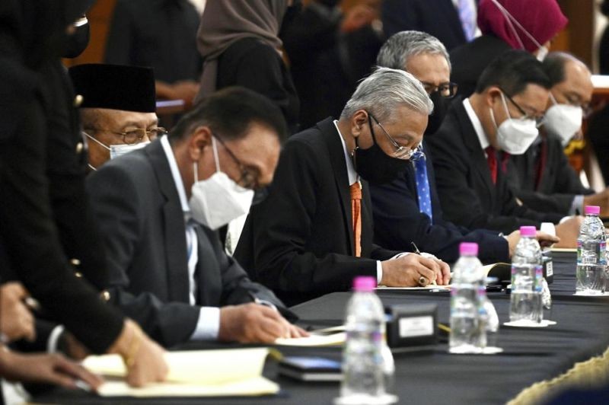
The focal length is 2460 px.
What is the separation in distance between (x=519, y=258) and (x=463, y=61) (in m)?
6.74

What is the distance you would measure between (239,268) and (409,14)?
7.46 meters

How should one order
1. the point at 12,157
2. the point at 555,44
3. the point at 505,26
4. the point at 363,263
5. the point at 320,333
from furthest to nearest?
the point at 555,44, the point at 505,26, the point at 363,263, the point at 320,333, the point at 12,157

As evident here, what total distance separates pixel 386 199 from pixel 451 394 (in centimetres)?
516

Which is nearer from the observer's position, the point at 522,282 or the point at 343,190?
the point at 522,282

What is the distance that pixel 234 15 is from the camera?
1160 cm

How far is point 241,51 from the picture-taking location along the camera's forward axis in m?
11.4

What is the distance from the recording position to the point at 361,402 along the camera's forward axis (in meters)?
4.55

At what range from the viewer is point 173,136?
6.61 meters

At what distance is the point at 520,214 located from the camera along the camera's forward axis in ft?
42.4

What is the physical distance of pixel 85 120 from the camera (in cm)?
895

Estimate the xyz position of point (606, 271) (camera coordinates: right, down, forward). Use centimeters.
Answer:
(105, 24, 857)

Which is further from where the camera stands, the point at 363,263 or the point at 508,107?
the point at 508,107

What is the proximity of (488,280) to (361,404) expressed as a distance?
3669mm

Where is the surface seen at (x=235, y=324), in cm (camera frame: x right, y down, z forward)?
(-17, 29, 591)

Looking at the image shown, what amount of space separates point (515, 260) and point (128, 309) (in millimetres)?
1514

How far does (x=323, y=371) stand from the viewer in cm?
495

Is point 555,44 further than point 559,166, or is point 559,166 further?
point 555,44

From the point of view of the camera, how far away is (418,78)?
1101 centimetres

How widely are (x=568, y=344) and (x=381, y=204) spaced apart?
3867 millimetres

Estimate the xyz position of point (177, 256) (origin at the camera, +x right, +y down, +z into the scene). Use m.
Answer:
(-0.33, 0.14, 6.50)

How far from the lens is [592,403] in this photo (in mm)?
3771

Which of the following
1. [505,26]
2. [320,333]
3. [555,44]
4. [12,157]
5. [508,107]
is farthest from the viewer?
[555,44]
